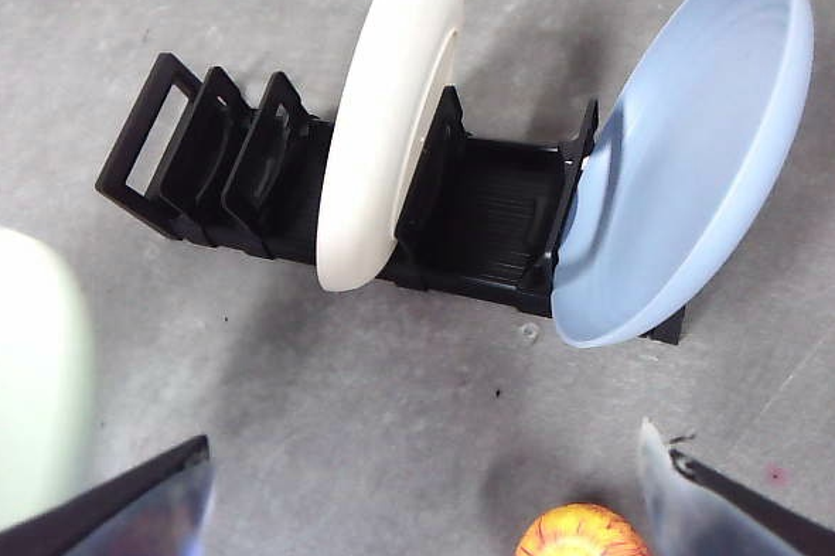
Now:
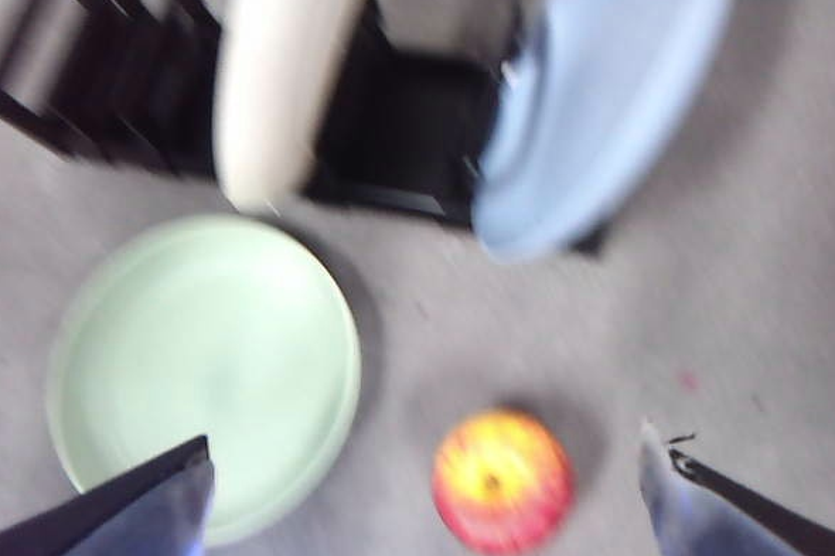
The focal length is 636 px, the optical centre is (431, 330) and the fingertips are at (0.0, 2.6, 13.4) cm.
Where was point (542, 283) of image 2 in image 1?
[620, 370]
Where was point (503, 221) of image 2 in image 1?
[578, 306]
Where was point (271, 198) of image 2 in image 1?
[357, 279]
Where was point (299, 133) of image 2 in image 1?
[387, 224]
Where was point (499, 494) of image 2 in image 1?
out of view
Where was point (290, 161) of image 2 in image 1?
[377, 249]
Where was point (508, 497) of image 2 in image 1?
out of view
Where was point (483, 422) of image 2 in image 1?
[562, 512]
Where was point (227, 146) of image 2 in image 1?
[320, 229]
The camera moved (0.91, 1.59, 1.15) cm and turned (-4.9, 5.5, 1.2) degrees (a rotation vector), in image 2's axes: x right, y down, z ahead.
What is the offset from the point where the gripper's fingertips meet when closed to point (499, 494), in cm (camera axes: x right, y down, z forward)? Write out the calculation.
Match in image 1: out of view, so can't triangulate
Depth ≈ 30.2 cm
Right of the camera = (x − centre x) × depth / focal length = (499 − 431) × 30.2 / 636 = 3.2 cm
Down from the camera = (y − centre y) × depth / focal length = (494 − 330) × 30.2 / 636 = 7.8 cm
From the fingertips = (right, down, depth) − fingertips = (3.2, 7.8, 30.2) − (0.0, 2.6, 13.4) = (3.2, 5.2, 16.8) cm
If I closed now, would that point be between the fingertips? no
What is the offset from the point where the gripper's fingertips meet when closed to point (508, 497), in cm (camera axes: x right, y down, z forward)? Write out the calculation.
Match in image 1: out of view, so can't triangulate
Depth ≈ 30.0 cm
Right of the camera = (x − centre x) × depth / focal length = (508 − 431) × 30.0 / 636 = 3.6 cm
Down from the camera = (y − centre y) × depth / focal length = (497 − 330) × 30.0 / 636 = 7.9 cm
From the fingertips = (right, down, depth) − fingertips = (3.6, 7.9, 30.0) − (0.0, 2.6, 13.4) = (3.6, 5.3, 16.6) cm
If I closed now, would that point be between the fingertips? no
